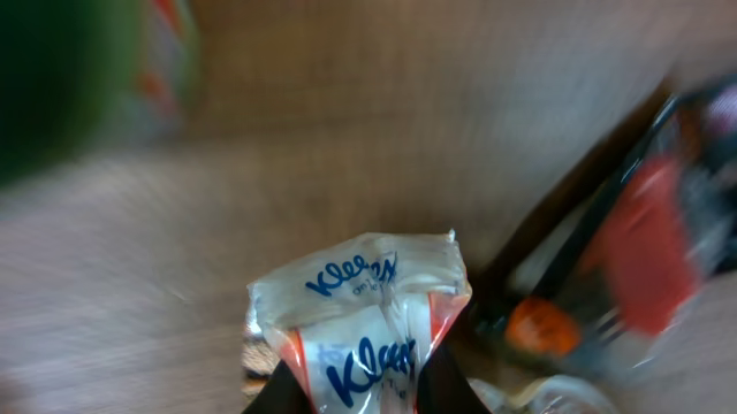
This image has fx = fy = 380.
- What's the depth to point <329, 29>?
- That's 11.5 cm.
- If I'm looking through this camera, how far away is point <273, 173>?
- I'd estimate 12.5 cm.
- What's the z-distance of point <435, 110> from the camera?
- That's 12.9 cm.
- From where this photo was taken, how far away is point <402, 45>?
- It's 12.0 cm away.
